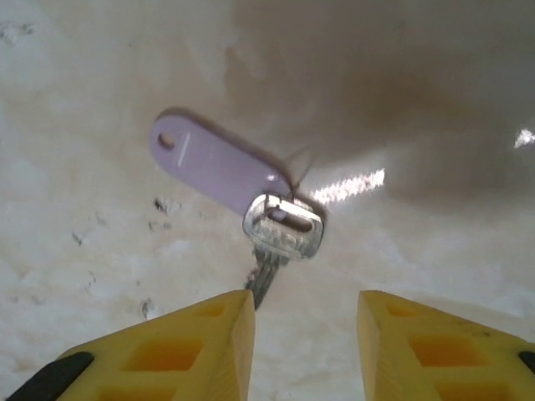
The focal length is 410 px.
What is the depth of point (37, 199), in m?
0.16
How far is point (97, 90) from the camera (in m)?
0.13
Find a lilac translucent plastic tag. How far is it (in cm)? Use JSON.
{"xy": [201, 157], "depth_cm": 12.6}
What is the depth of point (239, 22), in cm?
10.5
